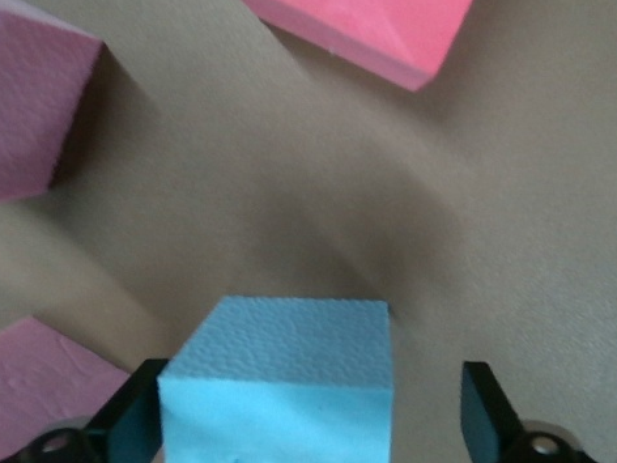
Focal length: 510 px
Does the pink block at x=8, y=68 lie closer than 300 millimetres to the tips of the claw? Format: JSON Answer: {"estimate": true}
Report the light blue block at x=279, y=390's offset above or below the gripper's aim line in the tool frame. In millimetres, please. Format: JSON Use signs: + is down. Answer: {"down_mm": -17}
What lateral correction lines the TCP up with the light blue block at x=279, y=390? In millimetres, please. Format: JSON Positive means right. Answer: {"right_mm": -7}
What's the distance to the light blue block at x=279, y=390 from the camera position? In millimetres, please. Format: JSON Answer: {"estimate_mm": 128}
